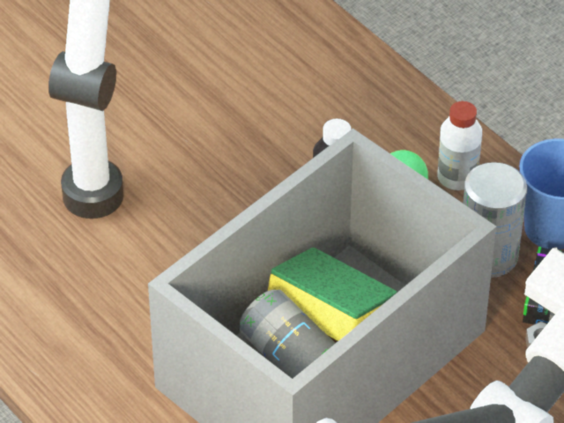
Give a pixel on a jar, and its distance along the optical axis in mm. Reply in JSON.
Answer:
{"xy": [283, 332], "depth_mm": 2239}

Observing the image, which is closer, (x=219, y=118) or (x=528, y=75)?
(x=219, y=118)

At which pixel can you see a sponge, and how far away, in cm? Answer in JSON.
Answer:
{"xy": [329, 291], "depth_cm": 228.0}

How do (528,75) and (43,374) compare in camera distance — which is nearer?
(43,374)

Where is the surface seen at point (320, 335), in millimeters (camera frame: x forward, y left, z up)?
(2245, -39, -126)

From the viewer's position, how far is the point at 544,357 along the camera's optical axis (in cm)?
212.7

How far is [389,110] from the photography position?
2.607 m

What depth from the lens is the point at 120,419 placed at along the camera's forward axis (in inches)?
90.77

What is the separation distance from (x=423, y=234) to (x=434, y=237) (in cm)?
1.8

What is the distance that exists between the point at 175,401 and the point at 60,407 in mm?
121

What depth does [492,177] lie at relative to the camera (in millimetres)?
2369

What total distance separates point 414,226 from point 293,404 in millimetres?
306

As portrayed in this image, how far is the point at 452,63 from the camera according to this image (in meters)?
3.839

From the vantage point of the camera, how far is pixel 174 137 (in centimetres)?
257.7

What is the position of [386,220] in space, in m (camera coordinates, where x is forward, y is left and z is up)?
(2.378, -0.112, -0.010)

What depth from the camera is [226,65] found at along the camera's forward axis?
2.657m

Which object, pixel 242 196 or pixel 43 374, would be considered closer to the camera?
pixel 43 374

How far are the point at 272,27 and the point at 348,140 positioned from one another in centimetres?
40.0

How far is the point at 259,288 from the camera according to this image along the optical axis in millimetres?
2358
